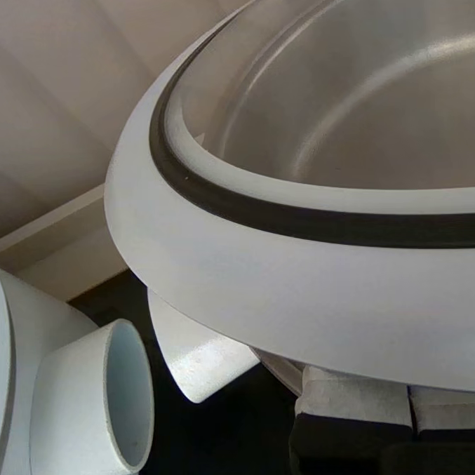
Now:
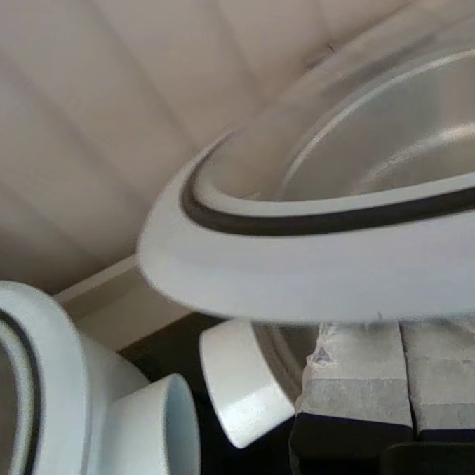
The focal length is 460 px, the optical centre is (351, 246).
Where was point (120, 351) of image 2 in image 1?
[69, 301]
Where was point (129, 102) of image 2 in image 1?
[61, 11]
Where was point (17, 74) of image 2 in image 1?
out of view
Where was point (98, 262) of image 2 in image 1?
[44, 205]
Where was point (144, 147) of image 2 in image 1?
[85, 69]
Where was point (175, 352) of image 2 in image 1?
[131, 301]
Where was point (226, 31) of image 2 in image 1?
out of view
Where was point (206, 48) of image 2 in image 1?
out of view
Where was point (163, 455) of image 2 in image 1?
[106, 411]
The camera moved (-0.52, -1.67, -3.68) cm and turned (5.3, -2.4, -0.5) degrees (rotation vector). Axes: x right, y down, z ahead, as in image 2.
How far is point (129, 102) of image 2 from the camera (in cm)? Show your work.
Same point in image 1: (61, 11)
Lens distortion: small
Corrected for the turn = (61, 11) rotated by (-5.3, 2.4, 0.5) degrees = (100, 65)
Parallax in y = 65 - 102 = -37 px
Pixels from centre = 65 - 246 = -181 px
Depth = (focal length * move down - pixels from centre * move ahead) / parallax = (460 * (-1.67) - (-181) * (-3.68)) / (-37) = (-768.2 - 666.08) / (-37) = -1434.28 / (-37) = 38.8 cm
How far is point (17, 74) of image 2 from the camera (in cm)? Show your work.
Same point in image 1: out of view, so can't triangulate
Depth ≈ 34.0 cm
